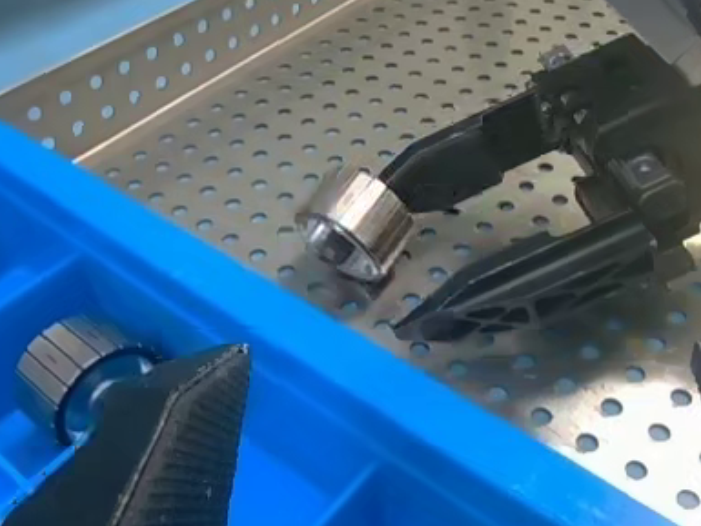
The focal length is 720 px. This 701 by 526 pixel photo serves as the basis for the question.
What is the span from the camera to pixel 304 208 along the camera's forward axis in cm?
23.7

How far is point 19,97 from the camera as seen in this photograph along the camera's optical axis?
292mm

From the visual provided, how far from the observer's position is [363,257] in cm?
24.0

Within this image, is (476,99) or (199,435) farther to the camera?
(476,99)

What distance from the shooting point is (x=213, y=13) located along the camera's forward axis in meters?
0.351

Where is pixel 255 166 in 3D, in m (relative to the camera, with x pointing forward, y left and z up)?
(0.307, 0.039, 0.040)

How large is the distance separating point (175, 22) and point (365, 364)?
0.242 m

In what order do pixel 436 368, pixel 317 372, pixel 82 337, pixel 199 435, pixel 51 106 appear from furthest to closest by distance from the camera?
pixel 51 106, pixel 436 368, pixel 82 337, pixel 317 372, pixel 199 435

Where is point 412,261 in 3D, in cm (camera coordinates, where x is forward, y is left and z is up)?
(25.4, -2.3, 0.0)

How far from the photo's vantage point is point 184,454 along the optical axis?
3.09 inches

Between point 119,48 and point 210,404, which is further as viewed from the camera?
point 119,48

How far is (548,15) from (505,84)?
0.075 metres

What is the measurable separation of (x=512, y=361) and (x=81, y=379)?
0.123m

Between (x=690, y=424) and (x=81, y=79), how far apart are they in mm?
271

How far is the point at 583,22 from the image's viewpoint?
1.225ft

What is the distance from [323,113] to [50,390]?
7.51 inches

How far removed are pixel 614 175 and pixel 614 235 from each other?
0.018 meters

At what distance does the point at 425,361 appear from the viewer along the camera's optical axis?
219 millimetres

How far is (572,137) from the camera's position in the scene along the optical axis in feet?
0.697

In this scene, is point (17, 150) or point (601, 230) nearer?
point (601, 230)

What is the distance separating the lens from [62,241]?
8.29 inches

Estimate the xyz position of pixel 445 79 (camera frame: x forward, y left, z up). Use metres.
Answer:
(0.344, -0.046, 0.088)

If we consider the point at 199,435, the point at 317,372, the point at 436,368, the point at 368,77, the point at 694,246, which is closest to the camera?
the point at 199,435
